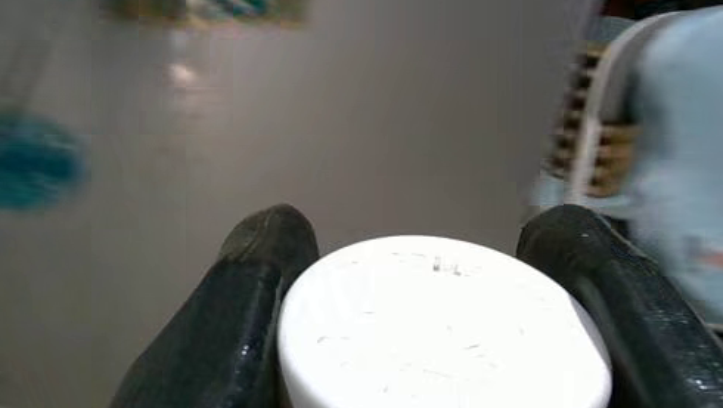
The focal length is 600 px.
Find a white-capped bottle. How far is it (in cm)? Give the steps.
Location: (441, 367)
Edges: (286, 397), (610, 397)
Span in pixels = 610 - 286 = 324 px
True span ~ 3.3 cm
Depth = focal length * true span / span in pixels = 600 * 3.3 / 324 = 6.1 cm
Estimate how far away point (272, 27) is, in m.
0.32
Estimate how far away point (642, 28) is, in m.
0.85
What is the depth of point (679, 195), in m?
0.84
